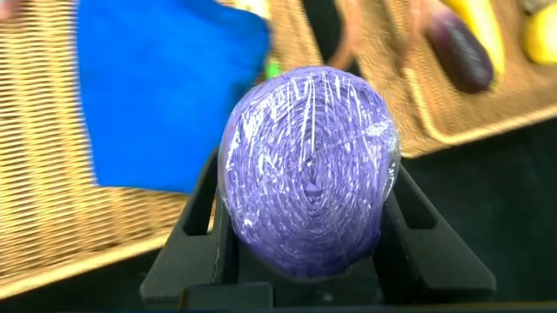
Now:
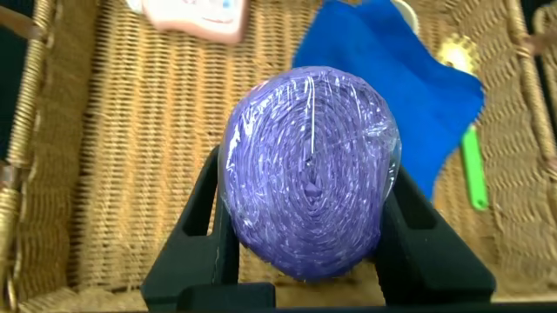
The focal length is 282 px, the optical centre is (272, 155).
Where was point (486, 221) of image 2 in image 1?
hidden
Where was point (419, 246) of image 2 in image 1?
on the gripper
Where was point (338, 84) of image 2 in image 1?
moved
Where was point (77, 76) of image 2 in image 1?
out of view
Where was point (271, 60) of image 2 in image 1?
[60, 34]
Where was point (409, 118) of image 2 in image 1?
[198, 65]
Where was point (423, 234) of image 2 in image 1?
on the gripper
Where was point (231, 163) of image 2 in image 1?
moved
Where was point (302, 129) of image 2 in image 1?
moved
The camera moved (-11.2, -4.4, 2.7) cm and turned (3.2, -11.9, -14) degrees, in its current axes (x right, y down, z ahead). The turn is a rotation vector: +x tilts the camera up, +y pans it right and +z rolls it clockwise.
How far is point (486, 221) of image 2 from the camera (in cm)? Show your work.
In image 1: hidden, so can't triangulate
Depth by eye ≈ 26.9 cm
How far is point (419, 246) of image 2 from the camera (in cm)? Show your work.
In image 1: it moves with the camera, so can't triangulate
Depth by eye ≈ 7.4 cm
